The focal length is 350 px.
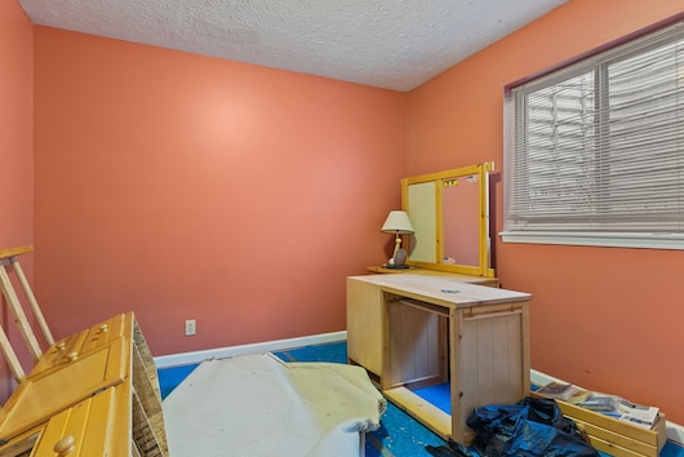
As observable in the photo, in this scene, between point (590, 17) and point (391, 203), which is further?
point (391, 203)

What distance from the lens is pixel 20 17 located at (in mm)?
2093

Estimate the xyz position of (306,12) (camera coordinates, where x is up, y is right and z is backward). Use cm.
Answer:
(146, -25, -235)

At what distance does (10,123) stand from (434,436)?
3.05 m

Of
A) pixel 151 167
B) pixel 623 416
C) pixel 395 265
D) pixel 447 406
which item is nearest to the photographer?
pixel 623 416

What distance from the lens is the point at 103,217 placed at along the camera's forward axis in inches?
100

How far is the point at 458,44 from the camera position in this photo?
2857 millimetres

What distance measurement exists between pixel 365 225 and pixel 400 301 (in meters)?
1.39

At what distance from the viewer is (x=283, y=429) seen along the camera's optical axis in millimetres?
1762

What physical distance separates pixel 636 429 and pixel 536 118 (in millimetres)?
1950

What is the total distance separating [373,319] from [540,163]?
5.33 feet

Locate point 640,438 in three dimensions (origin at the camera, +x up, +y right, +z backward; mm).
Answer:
(-959, 1355, -1718)

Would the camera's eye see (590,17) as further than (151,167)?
No

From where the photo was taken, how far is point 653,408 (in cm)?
189

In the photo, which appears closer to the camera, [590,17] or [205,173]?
[590,17]

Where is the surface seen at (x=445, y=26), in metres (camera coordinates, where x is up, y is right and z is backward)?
(1.46, 0.74, -2.59)

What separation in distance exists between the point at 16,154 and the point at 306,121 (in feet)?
7.19

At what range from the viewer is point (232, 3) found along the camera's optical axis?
2202 mm

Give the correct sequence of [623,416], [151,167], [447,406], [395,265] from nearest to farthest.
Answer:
[623,416] < [447,406] < [151,167] < [395,265]

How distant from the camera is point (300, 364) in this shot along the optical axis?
2.53m

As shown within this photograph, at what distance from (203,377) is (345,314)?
160 centimetres

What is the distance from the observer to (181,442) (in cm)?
163

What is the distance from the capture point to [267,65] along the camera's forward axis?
308 centimetres
